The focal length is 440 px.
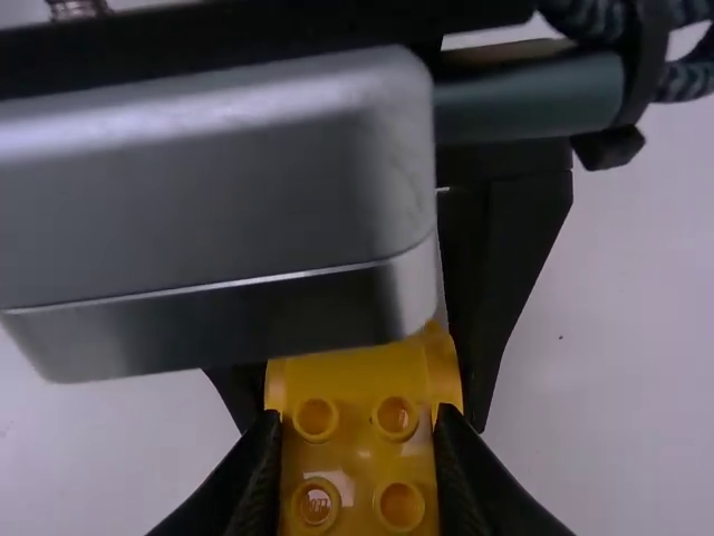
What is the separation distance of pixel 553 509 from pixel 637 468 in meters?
0.028

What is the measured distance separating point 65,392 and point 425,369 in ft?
0.436

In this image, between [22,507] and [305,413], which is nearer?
[305,413]

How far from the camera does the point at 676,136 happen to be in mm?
186

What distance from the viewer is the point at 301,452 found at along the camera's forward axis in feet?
0.291

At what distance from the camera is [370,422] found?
9.1 cm

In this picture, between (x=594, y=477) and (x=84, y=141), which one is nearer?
(x=84, y=141)

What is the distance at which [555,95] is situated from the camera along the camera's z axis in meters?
0.058

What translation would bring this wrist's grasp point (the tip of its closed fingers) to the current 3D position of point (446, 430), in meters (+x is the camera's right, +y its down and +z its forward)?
(0.016, -0.006, -0.015)

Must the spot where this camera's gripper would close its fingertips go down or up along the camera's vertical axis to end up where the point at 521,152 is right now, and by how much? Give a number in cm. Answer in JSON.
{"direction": "up", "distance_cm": 5.7}

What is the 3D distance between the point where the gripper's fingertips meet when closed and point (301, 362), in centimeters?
2.0

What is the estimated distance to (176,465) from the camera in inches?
5.51

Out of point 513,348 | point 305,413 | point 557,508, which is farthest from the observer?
point 513,348

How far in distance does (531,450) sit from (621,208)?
10.2cm

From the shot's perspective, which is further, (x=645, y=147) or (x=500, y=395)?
(x=645, y=147)

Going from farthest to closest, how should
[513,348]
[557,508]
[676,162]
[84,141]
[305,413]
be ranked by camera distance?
[676,162], [513,348], [557,508], [305,413], [84,141]

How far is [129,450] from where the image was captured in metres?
0.143

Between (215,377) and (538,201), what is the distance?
0.090 meters

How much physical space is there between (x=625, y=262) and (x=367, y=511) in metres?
0.133

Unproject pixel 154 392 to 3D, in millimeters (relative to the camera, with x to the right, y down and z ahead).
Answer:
(-71, 42, 152)

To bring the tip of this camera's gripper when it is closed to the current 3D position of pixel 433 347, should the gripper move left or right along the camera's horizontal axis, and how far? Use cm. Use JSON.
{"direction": "right", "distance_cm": 1.8}

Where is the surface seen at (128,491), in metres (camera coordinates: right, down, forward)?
(-0.073, 0.069, 0.137)

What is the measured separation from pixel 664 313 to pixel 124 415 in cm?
18.9

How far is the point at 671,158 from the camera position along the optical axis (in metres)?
0.181

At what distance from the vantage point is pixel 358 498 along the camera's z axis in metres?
0.084

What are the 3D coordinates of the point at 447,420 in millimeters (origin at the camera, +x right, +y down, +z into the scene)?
(17, 28, 83)

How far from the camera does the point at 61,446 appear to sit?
5.73 inches
